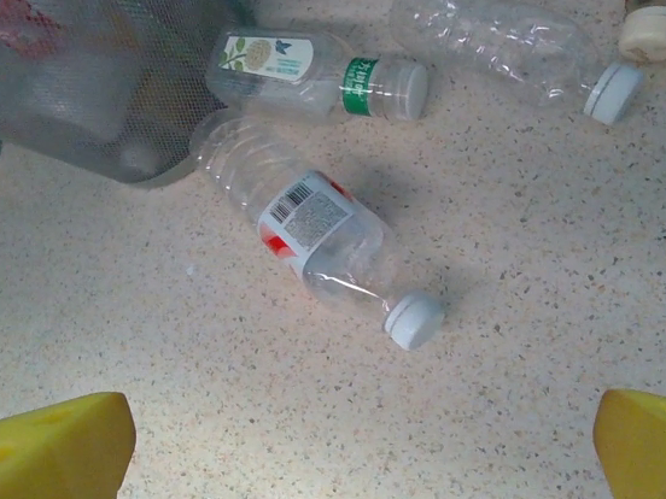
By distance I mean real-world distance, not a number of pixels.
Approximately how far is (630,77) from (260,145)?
22.5cm

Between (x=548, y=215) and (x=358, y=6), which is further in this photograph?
(x=358, y=6)

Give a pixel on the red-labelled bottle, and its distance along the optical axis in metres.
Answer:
[323,238], 0.272 metres

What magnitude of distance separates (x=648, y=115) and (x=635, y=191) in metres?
0.048

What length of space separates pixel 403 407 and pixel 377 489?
0.165ft

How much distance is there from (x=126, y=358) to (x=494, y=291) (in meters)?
0.310

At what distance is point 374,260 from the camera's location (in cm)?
27.9

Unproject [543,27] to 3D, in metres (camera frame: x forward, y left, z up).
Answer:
(0.261, -0.121, 0.128)

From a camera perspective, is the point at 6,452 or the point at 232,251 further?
the point at 232,251

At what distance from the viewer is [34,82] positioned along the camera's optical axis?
0.310 metres

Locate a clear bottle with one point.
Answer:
[510,45]

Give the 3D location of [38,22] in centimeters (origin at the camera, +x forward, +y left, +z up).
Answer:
(28.2, 17.4, 13.4)

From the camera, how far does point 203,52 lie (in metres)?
0.379

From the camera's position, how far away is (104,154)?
15.26 inches

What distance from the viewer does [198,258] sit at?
1.319 feet

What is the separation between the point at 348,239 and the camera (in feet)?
0.893

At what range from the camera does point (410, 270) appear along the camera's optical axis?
0.308 metres

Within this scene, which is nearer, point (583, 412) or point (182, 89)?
point (583, 412)

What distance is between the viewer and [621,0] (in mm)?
288

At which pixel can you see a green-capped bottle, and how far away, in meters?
(311, 74), 0.324 meters
